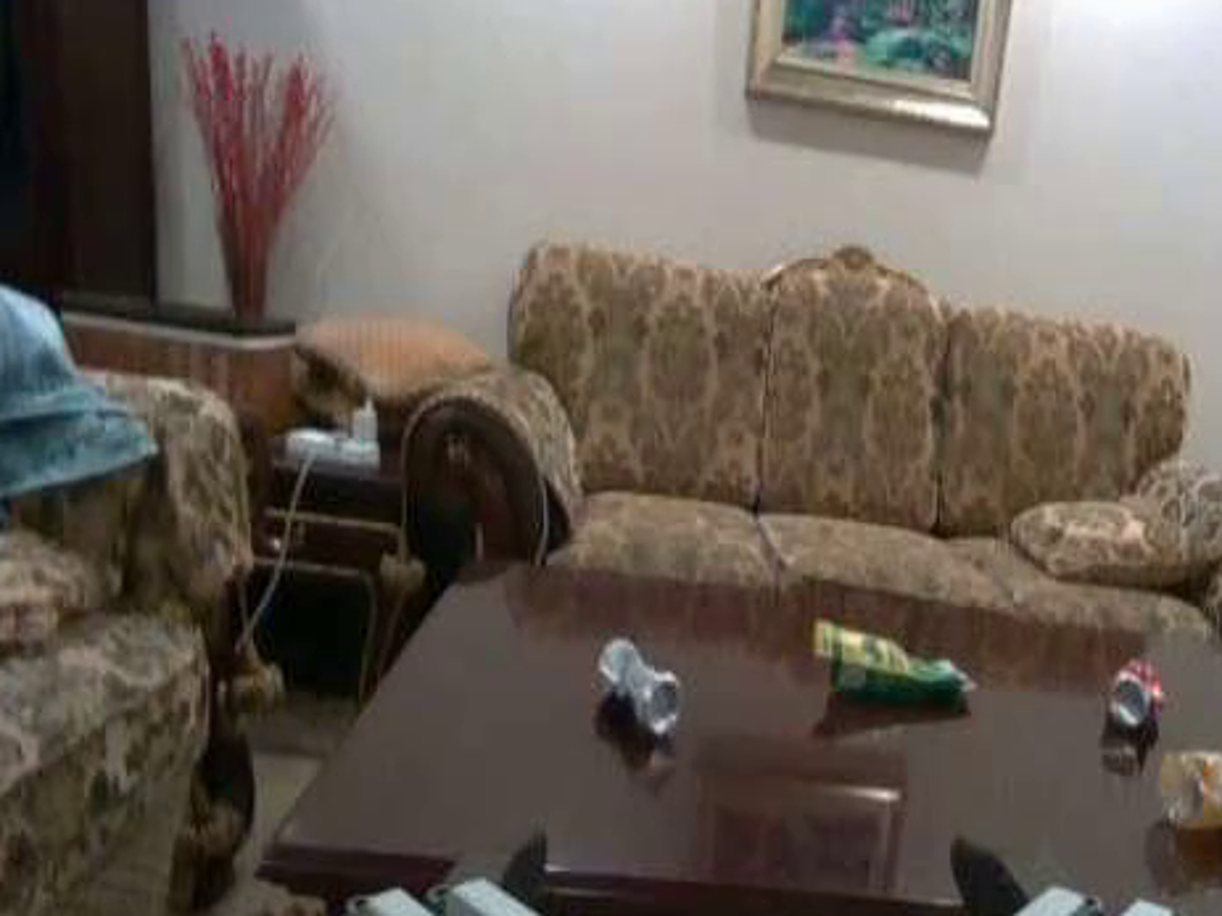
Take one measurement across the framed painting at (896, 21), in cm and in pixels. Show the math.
Actual size ≈ 77.2 cm
Edges: (758, 7), (1005, 33)
Size in the image = √((1005 - 758)² + (33 - 7)²) = 248 px
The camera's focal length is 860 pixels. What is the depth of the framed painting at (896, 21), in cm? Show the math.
Distance = focal length × actual size / size in the image = 860 × 77.2 / 248 = 267.7 cm
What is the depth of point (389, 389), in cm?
218.5
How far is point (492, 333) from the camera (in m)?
2.753
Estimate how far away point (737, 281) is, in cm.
252.2
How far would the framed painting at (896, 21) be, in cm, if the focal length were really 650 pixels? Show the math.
Distance = focal length × actual size / size in the image = 650 × 77.2 / 248 = 202.3 cm
